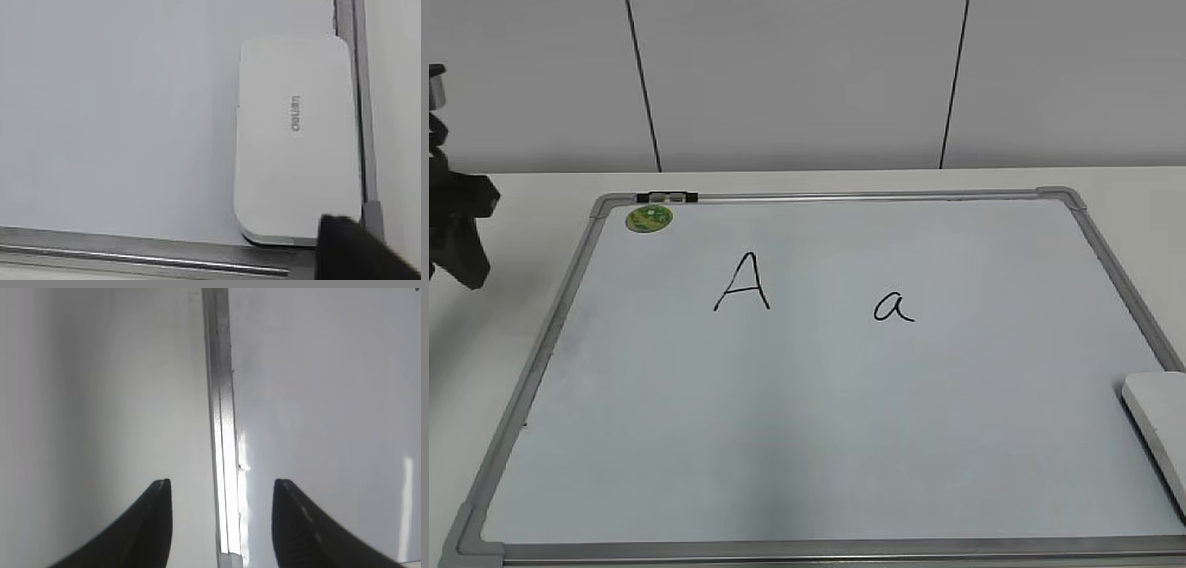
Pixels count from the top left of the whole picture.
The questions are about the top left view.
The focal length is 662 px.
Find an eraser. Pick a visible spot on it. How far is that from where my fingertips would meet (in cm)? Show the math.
Where the fingertips would meet: pixel (149, 263), depth ≈ 12.1 cm
Eraser: pixel (295, 140), depth ≈ 34.7 cm
Forward = object depth - fingertip depth = 34.7 - 12.1 = 22.6 cm
Right of the fingertips ≈ 7.4 cm
Down from the fingertips ≈ -1.7 cm
Total distance = sqrt(forward^2 + right^2 + down^2) = sqrt(22.6^2 + 7.4^2 + (-1.7)^2) = 23.8 cm
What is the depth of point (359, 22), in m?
0.435
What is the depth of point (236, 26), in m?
0.444
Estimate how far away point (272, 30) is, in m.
0.437
